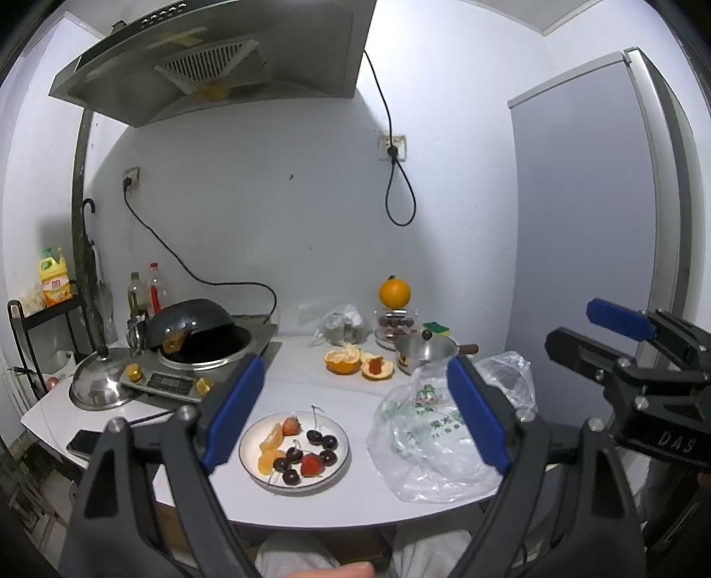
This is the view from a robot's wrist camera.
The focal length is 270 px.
The surface at x=229, y=155 appears at a camera distance of 77.9 centimetres.
Judging by eye, the surface at x=186, y=232 is 81.8 centimetres from the camera.
The estimated depth of the surface at x=172, y=302 from the camera is 85.8 centimetres.
